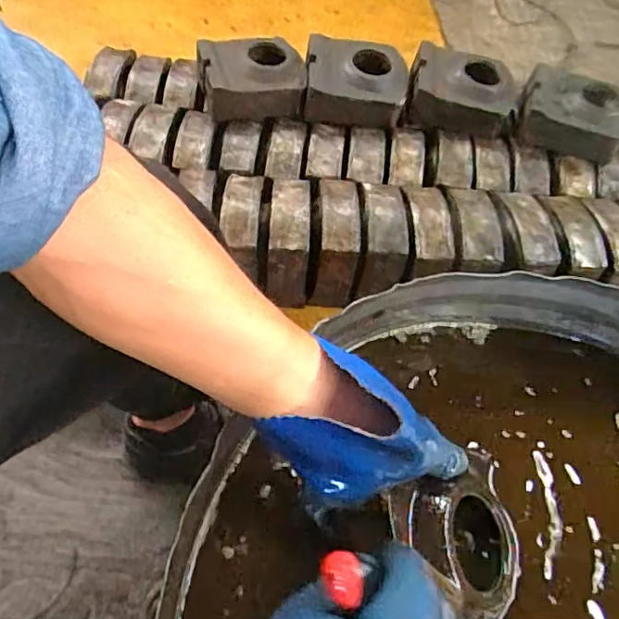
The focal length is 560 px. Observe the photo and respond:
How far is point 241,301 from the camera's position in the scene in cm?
33.5

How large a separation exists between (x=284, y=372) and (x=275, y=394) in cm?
1.4

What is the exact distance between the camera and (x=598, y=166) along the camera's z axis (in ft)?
3.342

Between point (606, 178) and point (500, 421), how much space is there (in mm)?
710

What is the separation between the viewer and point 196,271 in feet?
1.030

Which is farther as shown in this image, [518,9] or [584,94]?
[518,9]

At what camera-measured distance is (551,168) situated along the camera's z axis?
104.6cm

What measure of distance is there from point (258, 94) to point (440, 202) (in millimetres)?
373

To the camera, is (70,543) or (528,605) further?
(70,543)

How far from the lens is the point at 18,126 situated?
0.238m

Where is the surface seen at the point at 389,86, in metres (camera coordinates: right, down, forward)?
(0.148, -0.413, 1.014)

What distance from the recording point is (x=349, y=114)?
1.039 meters

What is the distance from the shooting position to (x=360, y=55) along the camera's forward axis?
1.047m

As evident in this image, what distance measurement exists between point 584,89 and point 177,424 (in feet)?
3.040

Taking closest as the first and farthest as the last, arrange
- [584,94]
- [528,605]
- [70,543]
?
[528,605]
[70,543]
[584,94]

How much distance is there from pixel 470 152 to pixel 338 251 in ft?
1.136

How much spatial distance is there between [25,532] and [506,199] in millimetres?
892

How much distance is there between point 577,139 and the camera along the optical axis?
1.007 meters

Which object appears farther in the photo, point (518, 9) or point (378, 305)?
point (518, 9)

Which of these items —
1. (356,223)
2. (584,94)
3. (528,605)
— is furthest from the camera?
(584,94)

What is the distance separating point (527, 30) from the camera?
1750 mm

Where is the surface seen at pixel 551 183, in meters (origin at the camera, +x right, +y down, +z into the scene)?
(0.450, -0.236, 1.040)

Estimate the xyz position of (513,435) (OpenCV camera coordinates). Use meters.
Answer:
(0.194, 0.119, 0.547)
